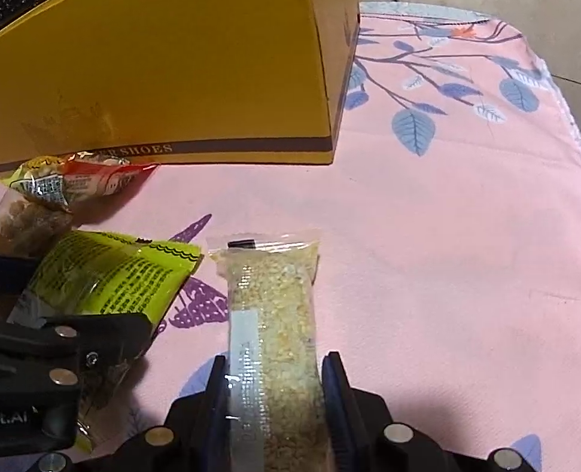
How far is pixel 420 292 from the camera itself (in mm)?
137

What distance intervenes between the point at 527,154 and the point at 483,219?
2.64 inches

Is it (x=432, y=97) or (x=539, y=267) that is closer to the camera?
(x=539, y=267)

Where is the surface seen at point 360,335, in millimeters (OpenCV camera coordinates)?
(26, 36, 130)

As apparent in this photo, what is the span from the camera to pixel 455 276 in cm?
13.9

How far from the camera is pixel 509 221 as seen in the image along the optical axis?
15.1 centimetres

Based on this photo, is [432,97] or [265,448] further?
[432,97]

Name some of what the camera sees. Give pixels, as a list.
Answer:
- long clear grain bar packet (277,359)

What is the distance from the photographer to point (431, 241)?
15.1 centimetres

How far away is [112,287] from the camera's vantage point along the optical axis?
13.6cm

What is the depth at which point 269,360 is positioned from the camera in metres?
0.114

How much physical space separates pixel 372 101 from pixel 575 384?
7.74 inches

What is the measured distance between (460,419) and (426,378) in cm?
2.0

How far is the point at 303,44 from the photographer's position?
137 millimetres

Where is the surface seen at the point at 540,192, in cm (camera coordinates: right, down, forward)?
(12.9, -2.6, 15.9)

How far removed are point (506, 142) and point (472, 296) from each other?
11.1cm

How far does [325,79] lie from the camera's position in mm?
153

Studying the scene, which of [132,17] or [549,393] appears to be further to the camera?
[132,17]
